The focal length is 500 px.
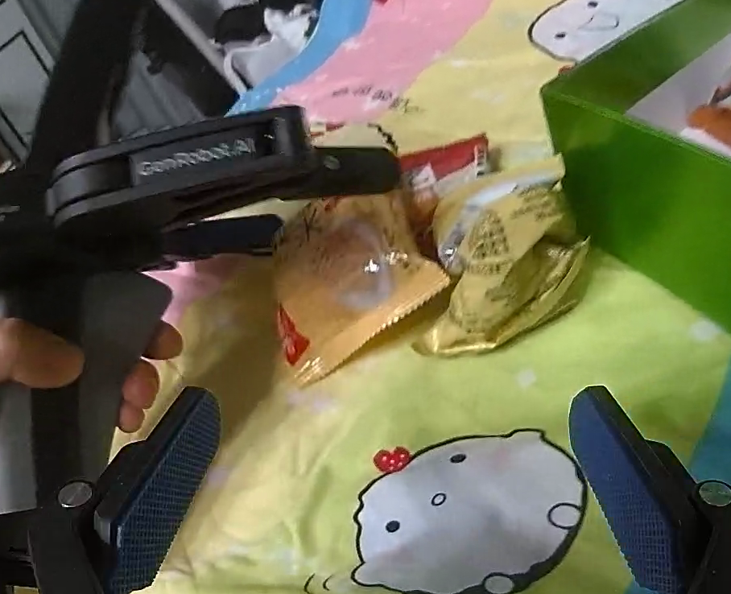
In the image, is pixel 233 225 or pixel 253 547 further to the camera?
pixel 233 225

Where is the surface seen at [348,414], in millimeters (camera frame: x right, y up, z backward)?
(-7, -46, -193)

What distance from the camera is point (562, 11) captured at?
34.0cm

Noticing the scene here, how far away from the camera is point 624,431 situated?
0.089 metres

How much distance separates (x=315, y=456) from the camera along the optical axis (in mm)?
185

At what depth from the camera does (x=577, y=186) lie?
176 millimetres

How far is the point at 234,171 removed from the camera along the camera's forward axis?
124 mm

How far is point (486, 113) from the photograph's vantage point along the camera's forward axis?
287 millimetres

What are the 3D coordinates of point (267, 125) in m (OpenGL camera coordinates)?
(-0.027, 0.045, -0.126)

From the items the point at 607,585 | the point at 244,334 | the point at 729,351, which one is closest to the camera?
the point at 607,585

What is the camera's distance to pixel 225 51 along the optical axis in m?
0.590

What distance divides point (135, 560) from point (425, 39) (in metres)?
0.428

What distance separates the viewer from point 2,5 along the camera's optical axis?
146.6 centimetres

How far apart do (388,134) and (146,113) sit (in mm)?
1884

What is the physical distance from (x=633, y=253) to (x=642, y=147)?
0.178ft

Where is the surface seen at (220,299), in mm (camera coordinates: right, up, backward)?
(-78, -2, -262)

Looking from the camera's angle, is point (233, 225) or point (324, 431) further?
point (233, 225)

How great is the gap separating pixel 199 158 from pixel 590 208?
14.3 centimetres

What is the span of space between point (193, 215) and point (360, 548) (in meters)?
0.122

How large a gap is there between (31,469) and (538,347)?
7.15 inches

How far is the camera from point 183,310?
265mm

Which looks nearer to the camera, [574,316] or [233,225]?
[574,316]

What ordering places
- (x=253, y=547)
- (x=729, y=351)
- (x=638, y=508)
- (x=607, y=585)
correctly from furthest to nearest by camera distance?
(x=253, y=547)
(x=729, y=351)
(x=607, y=585)
(x=638, y=508)
